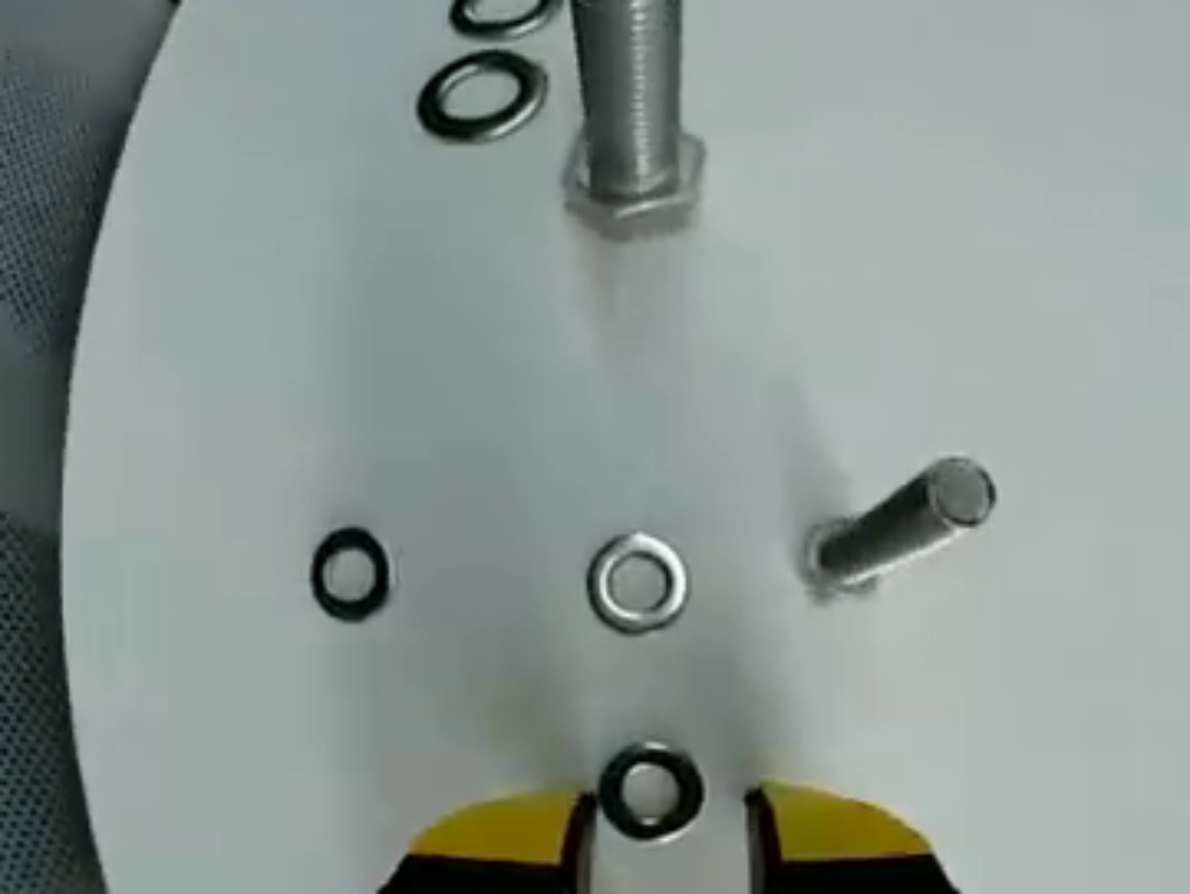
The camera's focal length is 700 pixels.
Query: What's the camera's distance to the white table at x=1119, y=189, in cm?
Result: about 15.7 cm
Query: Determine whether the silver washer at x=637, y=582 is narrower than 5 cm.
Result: yes
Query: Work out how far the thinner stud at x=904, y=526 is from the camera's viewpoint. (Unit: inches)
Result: about 3.4 in
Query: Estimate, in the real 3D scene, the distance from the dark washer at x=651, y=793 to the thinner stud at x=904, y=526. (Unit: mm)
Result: about 73 mm
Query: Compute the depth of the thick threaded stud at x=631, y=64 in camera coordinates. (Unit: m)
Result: about 0.108 m
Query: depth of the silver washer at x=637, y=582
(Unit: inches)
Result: about 5.3 in
